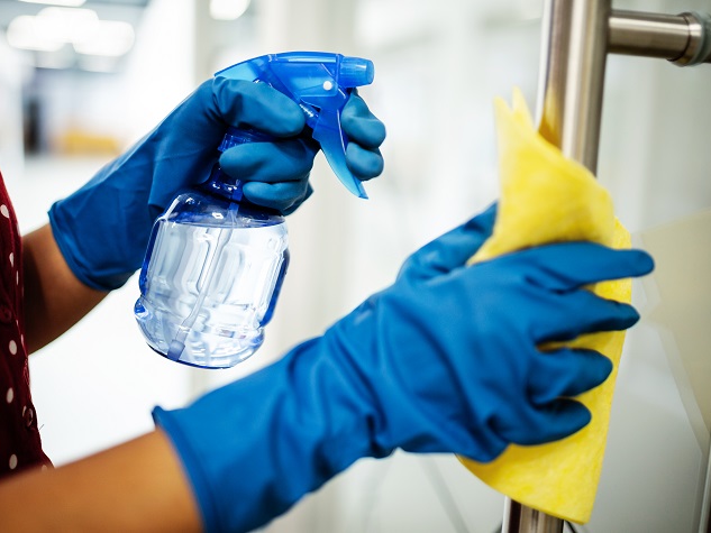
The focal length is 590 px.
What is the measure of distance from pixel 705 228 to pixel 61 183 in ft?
20.3

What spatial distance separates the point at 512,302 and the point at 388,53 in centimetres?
88

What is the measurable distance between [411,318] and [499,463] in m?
0.13

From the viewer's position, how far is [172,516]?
370 millimetres

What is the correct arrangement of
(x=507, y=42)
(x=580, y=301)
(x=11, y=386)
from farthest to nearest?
(x=507, y=42)
(x=11, y=386)
(x=580, y=301)

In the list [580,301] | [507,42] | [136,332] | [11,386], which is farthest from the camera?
[136,332]

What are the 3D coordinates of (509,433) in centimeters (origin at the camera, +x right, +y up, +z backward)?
(10, -11, -40)

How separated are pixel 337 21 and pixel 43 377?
2.45m

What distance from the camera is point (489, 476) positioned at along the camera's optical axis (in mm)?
433

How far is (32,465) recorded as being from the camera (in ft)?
2.01

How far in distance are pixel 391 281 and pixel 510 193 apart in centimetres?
85

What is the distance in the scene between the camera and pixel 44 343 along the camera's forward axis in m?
0.85

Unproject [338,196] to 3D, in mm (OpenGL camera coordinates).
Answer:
(-36, 150, -1260)

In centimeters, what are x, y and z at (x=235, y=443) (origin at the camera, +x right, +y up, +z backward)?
(-8, -12, -39)

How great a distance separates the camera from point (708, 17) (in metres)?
0.42

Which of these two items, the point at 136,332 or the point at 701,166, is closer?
the point at 701,166

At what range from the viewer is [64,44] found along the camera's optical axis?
6.35 metres

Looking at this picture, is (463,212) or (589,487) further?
(463,212)

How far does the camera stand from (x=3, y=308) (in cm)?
59

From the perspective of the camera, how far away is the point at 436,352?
398mm

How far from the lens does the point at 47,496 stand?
369mm

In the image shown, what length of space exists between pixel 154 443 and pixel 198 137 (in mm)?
442

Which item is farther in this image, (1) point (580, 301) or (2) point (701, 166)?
(2) point (701, 166)
